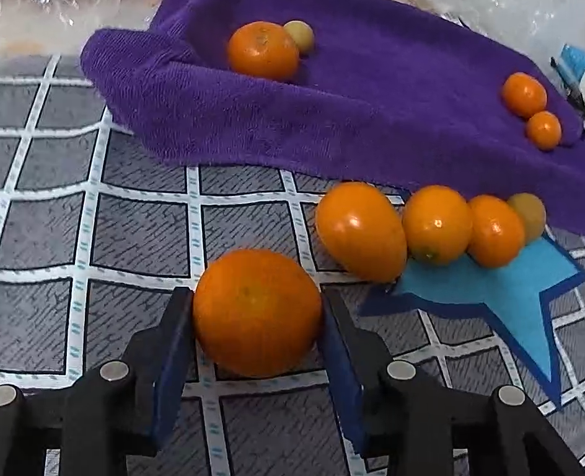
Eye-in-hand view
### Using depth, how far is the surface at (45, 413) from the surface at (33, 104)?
163 mm

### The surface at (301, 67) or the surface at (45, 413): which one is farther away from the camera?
the surface at (301, 67)

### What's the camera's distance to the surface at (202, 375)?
113 mm

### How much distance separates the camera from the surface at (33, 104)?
155 mm

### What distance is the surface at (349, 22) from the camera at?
289 mm

